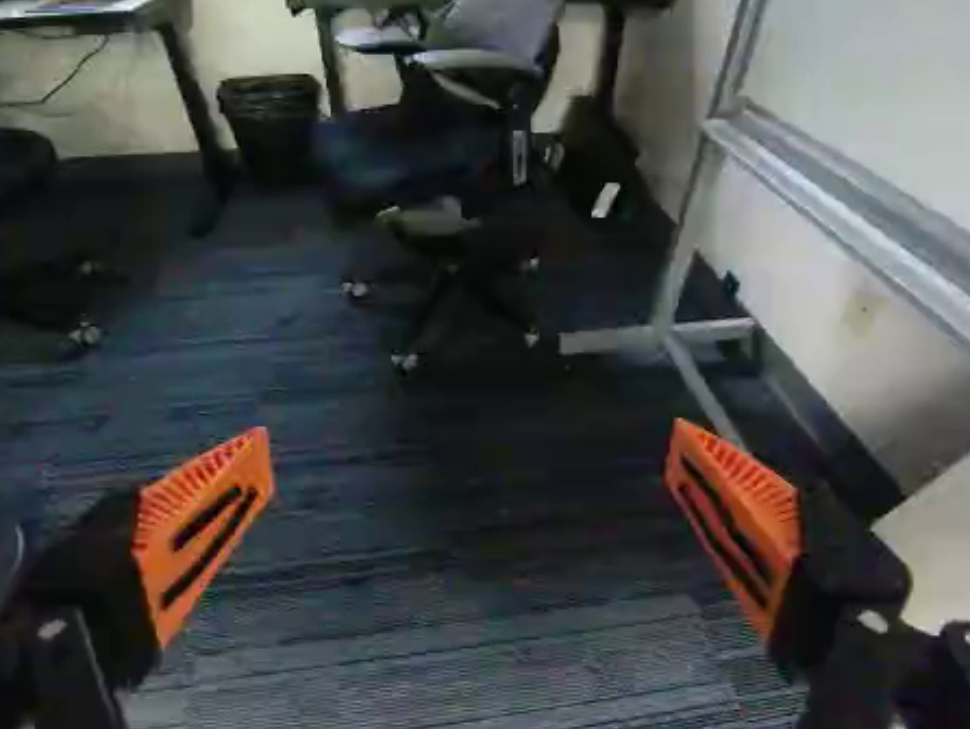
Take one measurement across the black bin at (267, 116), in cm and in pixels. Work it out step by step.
Actual size: about 42.8 cm
Opposite edges: (267, 77), (267, 186)
Size in the image = 186 - 77 = 109 px
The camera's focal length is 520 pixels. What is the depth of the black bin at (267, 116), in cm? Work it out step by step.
Depth = focal length * actual size / size in the image = 520 * 42.8 / 109 = 204.2 cm
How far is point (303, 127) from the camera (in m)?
2.109
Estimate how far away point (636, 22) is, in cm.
201.2
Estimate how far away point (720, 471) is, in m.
0.147
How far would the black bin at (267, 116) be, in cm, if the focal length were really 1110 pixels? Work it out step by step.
Depth = focal length * actual size / size in the image = 1110 * 42.8 / 109 = 435.9 cm
